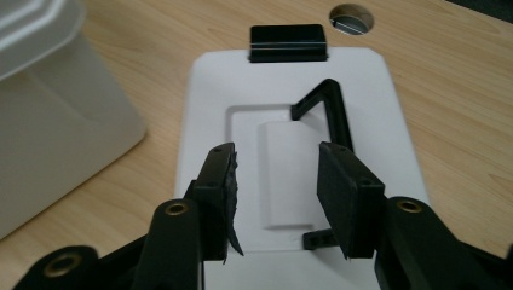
Passing an item from the spot of the lid to the spot of the black latch clip, which image direction does it move: right or left?
Answer:
left
To shift a digital zoom from framing the lid to framing the black latch clip, which horizontal direction must the view pan in the image, right or left?
Answer:
left
